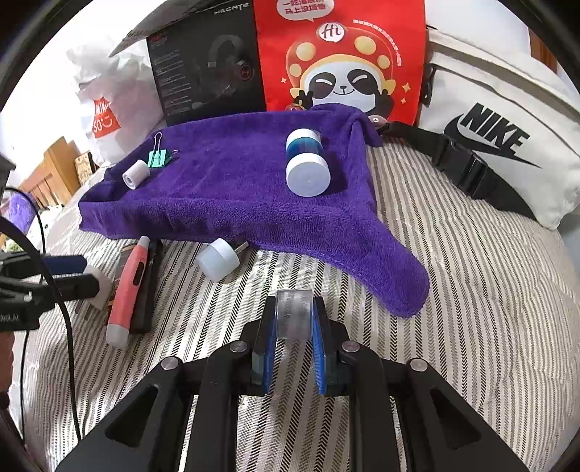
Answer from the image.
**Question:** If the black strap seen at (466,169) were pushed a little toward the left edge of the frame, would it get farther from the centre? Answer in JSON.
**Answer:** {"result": "no"}

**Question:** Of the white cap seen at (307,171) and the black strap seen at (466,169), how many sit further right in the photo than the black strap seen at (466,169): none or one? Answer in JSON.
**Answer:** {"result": "none"}

